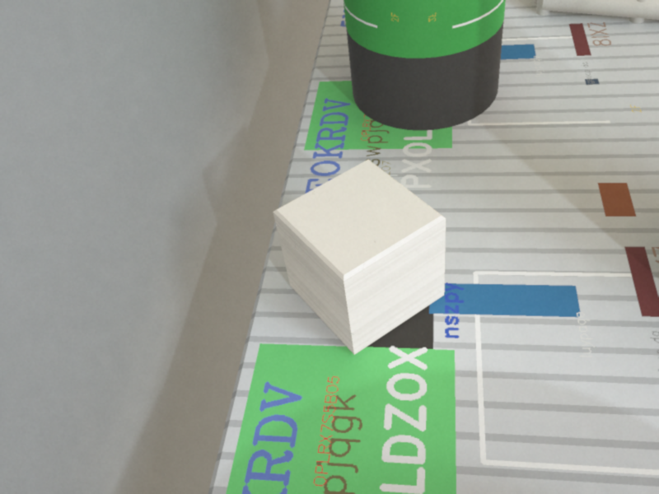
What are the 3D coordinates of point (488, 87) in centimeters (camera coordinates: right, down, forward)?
(7.7, -7.7, 32.6)

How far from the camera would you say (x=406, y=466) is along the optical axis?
212 mm

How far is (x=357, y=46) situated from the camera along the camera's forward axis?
0.317 meters

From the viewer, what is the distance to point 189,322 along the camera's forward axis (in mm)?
319

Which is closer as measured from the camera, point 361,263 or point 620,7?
point 361,263

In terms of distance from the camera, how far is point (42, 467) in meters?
0.201

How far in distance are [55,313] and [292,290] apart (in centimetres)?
9.2

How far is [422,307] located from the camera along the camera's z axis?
0.825 ft

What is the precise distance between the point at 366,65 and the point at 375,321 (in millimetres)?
139

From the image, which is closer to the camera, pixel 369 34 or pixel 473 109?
pixel 369 34

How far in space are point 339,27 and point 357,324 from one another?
23.9 centimetres

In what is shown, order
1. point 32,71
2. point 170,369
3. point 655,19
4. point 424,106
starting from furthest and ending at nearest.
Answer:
point 655,19
point 424,106
point 170,369
point 32,71

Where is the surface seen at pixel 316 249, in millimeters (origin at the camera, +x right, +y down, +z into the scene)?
(-4, 1, 222)

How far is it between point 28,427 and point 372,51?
0.212 metres

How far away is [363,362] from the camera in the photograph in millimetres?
240

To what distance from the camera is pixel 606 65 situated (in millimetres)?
350

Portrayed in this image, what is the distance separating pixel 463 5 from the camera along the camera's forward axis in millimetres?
285
